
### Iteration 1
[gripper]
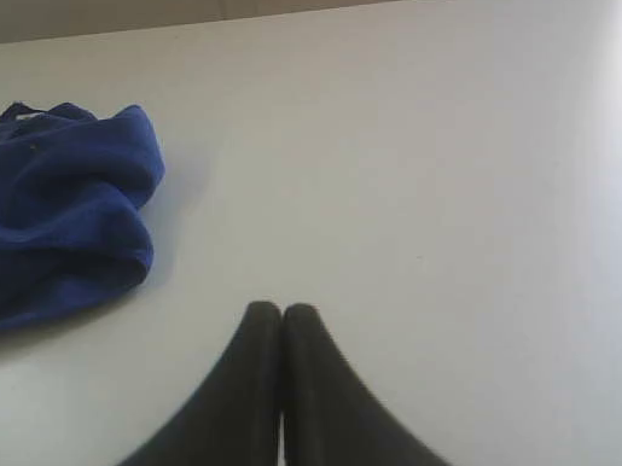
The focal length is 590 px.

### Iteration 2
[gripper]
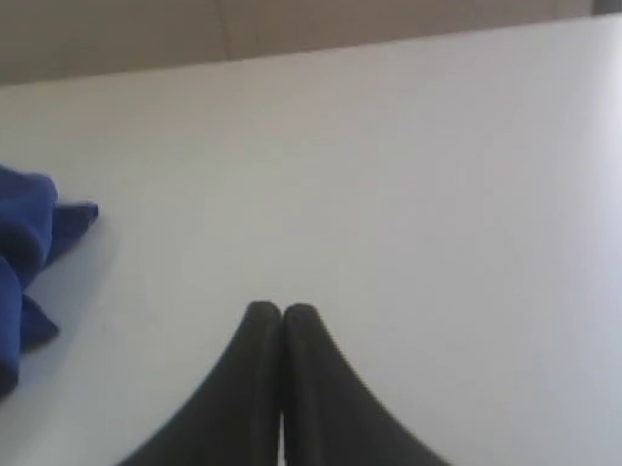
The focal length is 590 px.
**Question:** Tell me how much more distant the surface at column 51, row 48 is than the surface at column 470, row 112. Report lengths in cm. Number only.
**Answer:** 38.8

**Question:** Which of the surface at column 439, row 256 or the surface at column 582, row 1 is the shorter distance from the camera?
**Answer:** surface at column 439, row 256

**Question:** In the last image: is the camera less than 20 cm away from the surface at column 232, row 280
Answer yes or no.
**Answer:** no

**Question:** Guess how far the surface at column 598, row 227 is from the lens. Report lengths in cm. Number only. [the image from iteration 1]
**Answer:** 35.0

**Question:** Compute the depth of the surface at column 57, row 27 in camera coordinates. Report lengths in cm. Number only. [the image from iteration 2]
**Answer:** 90.5

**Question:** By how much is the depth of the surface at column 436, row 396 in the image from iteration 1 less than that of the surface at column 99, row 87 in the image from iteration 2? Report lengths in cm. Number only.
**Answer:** 44.0

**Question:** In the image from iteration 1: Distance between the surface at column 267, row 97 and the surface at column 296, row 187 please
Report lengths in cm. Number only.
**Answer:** 14.9

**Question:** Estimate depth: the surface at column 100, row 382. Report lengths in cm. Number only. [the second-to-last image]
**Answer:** 30.8

